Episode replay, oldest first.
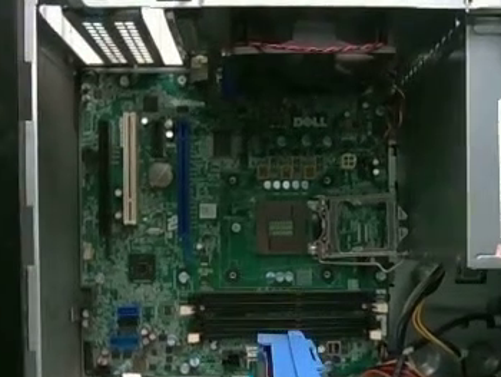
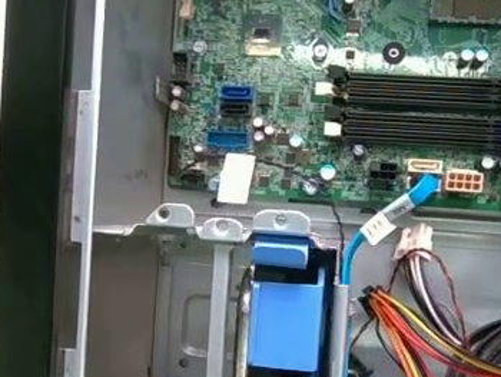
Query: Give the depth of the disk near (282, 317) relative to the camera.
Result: roughly 16.9 centimeters
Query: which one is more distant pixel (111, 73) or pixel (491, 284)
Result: pixel (491, 284)
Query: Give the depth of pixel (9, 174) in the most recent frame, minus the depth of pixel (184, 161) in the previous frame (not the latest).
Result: -28.3 centimeters
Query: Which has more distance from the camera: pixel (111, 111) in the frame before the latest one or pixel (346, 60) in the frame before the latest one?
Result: pixel (111, 111) in the frame before the latest one
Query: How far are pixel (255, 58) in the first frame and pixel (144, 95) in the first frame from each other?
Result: roughly 15.2 centimeters
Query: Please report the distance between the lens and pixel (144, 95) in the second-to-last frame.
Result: roughly 45.7 centimeters
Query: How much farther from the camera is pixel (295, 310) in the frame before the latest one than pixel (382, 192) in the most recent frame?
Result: 13.4 centimeters
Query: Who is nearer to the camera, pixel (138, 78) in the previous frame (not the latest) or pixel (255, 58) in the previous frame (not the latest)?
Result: pixel (255, 58) in the previous frame (not the latest)
